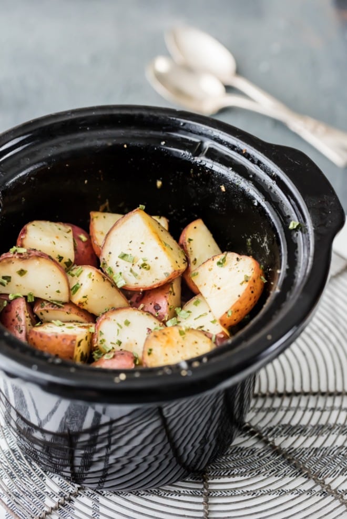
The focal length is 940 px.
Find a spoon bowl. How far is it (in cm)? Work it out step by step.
Pixel: (201, 52)
Edge pixels: (166, 33), (235, 72)
Size in pixels = √((235 - 166)² + (72 - 33)²) = 79 px
Actual size ≈ 6.5 cm
Distance from the camera = focal length × actual size / size in pixels = 940 × 6.5 / 79 = 77.3 cm
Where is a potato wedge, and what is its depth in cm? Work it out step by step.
Pixel: (141, 253)
Edge pixels: (106, 236), (181, 272)
Size in pixels = √((181 - 106)² + (272 - 236)²) = 83 px
Actual size ≈ 3.9 cm
Distance from the camera = focal length × actual size / size in pixels = 940 × 3.9 / 83 = 44.2 cm
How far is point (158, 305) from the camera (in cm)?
44.5
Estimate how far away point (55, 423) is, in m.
0.409
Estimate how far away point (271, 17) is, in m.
0.874
